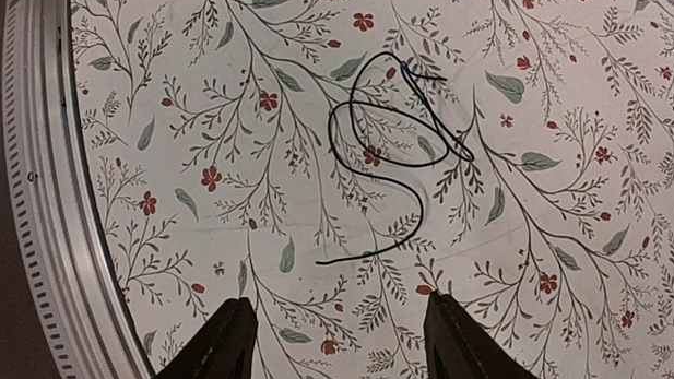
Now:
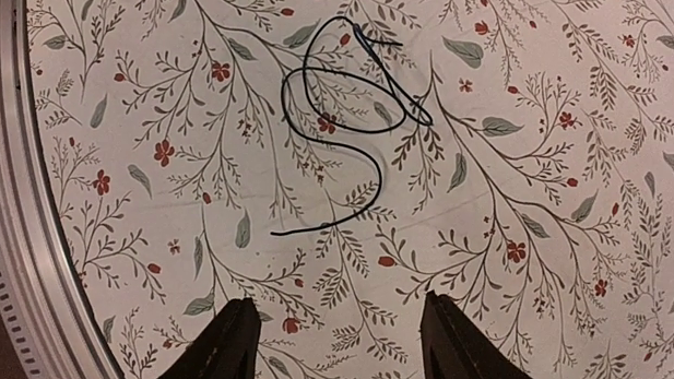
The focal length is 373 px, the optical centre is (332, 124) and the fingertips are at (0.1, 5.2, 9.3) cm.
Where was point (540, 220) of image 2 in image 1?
[572, 252]
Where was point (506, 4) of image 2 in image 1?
[547, 38]
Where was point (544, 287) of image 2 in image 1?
[573, 318]
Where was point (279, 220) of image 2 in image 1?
[322, 247]
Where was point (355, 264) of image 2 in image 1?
[394, 292]
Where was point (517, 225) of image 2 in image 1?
[550, 258]
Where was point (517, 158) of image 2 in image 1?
[553, 193]
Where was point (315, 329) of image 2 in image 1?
[351, 351]
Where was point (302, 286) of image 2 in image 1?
[341, 311]
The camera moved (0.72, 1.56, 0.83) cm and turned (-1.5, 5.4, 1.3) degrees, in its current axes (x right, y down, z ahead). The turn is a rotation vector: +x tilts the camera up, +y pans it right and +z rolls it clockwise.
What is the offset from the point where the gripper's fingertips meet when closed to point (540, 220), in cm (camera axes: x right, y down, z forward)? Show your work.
Same point in image 1: (572, 252)
Lens distortion: too large to triangulate
Depth by eye: about 23.4 cm
Right of the camera: about 14.9 cm
Down from the camera: about 6.9 cm
From the fingertips = (right, down, depth) - fingertips = (14.9, 6.9, 23.4) - (0.1, 5.2, 9.3) = (14.8, 1.7, 14.1) cm
Would closing now pinch that exact spot? no
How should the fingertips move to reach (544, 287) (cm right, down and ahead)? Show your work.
Same point in image 1: (573, 318)
Lens distortion: too large to triangulate
Depth by eye: about 22.5 cm
Right of the camera: about 15.6 cm
Down from the camera: about 12.0 cm
From the fingertips = (right, down, depth) - fingertips = (15.6, 12.0, 22.5) - (0.1, 5.2, 9.3) = (15.5, 6.8, 13.2) cm
Would closing now pinch that exact spot? no
